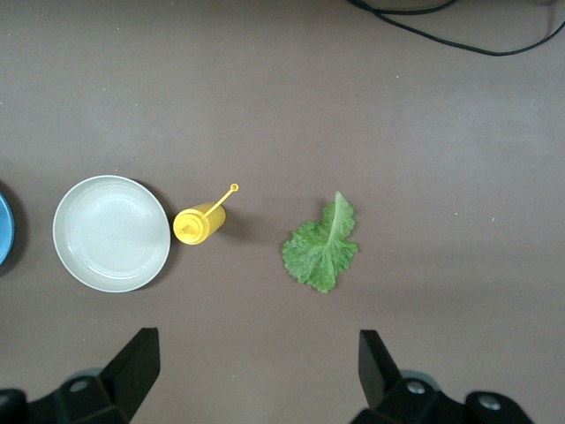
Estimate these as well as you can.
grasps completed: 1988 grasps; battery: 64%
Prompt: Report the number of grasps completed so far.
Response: So far, 1988 grasps have been completed.

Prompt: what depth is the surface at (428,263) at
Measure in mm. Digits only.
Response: 590

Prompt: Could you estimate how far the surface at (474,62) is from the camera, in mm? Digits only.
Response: 551

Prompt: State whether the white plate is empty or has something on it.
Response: Empty

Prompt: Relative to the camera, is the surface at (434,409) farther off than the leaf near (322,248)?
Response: no

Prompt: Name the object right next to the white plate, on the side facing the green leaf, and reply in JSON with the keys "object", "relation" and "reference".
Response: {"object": "yellow bottle", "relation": "next to", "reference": "white plate"}

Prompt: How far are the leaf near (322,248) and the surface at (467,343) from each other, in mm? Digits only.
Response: 317

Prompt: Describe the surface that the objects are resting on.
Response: A plain, flat grey-brown surface

